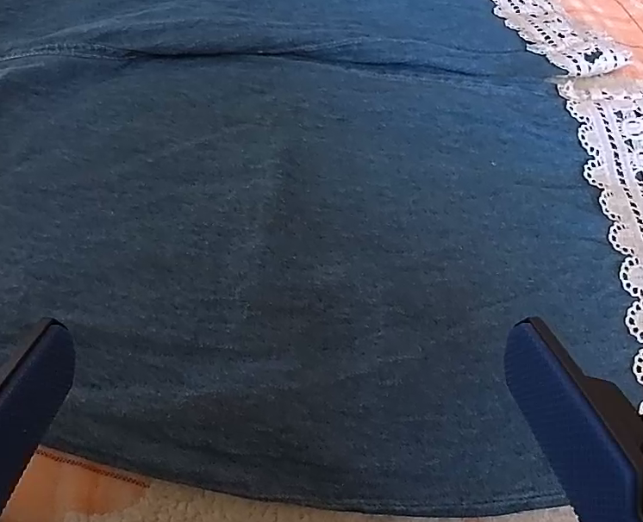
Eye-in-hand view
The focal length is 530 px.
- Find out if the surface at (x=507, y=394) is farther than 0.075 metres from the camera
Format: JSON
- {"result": true}
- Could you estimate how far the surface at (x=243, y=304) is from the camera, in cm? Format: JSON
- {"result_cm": 17.7}
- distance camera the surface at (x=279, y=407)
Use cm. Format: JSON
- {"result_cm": 16.0}
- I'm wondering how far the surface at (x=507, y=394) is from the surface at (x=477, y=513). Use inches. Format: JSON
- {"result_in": 1.6}
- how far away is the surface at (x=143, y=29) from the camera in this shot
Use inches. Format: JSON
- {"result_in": 9.5}
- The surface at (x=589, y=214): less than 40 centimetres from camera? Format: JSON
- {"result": true}
